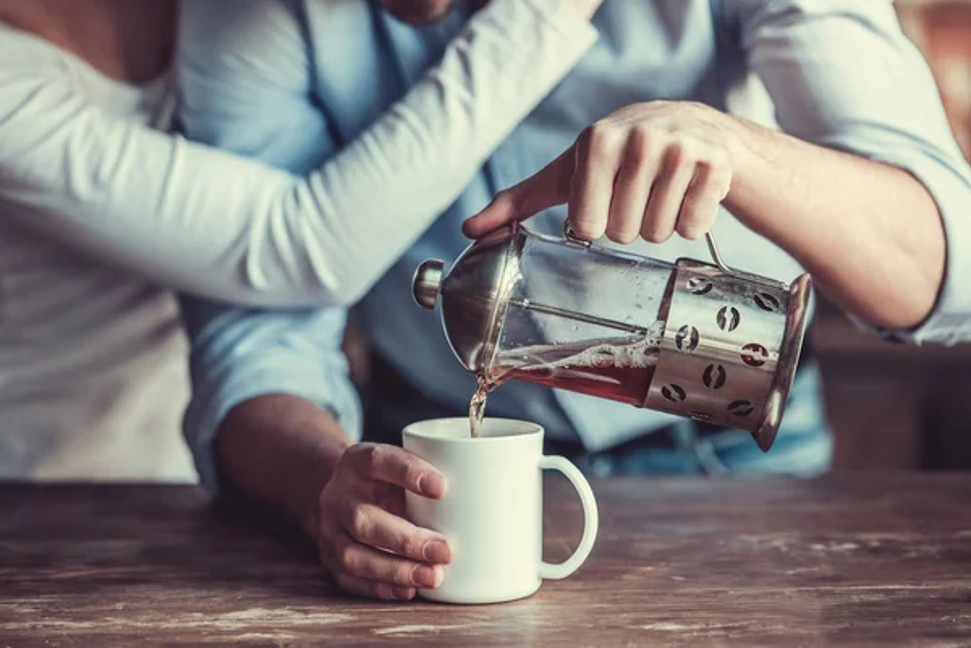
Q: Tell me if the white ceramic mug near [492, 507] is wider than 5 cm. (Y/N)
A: Y
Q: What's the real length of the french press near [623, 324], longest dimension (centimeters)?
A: 21.8
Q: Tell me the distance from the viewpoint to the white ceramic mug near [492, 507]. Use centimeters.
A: 101.3
